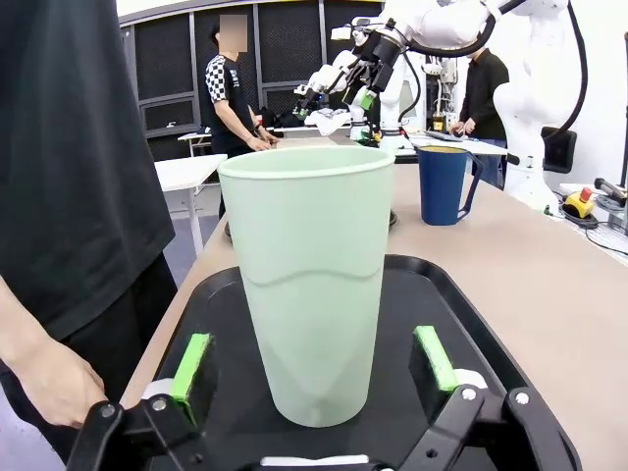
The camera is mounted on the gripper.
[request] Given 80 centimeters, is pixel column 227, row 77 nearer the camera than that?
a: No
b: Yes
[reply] a
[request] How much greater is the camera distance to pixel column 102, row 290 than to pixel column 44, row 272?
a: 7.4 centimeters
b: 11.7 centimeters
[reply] a
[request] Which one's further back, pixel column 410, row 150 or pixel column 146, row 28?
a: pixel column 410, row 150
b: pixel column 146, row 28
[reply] b
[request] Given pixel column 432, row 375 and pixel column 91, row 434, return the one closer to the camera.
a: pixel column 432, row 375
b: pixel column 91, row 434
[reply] b
